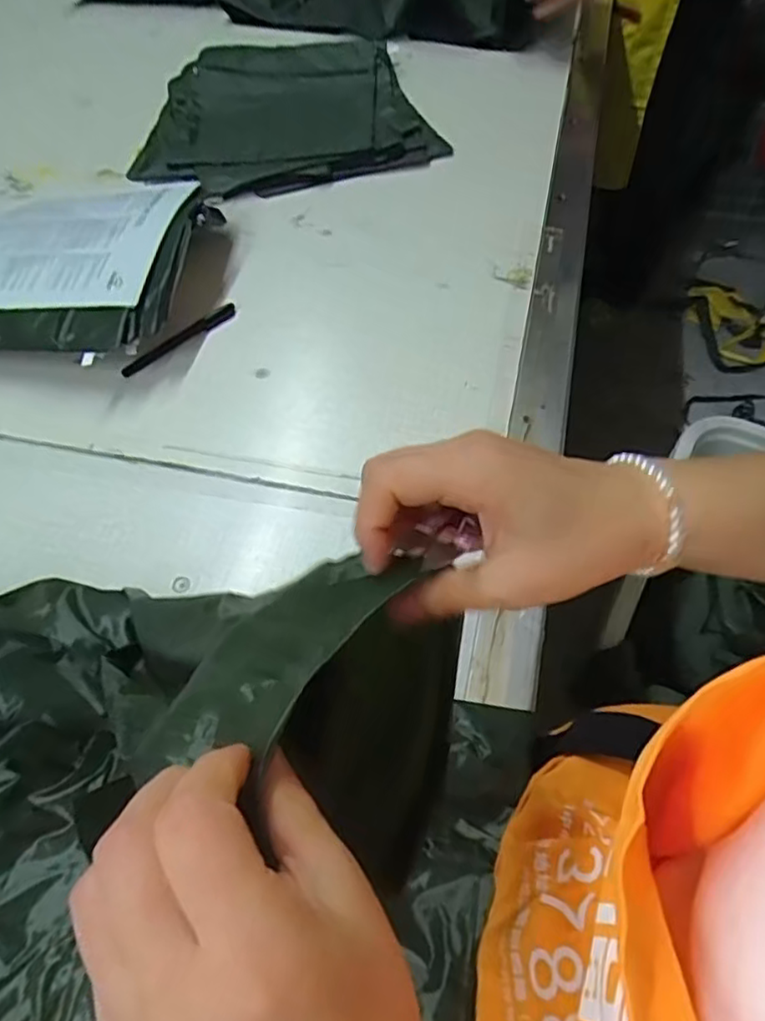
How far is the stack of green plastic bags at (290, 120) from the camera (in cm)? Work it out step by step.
Edges: (130, 165), (453, 149)
Actual size: about 44.5 cm
Size in pixels = sqrt((453 - 130)^2 + (165 - 149)^2) = 323 px
Focal length: about 640 px
Distance = focal length * actual size / size in pixels = 640 * 44.5 / 323 = 88.2 cm
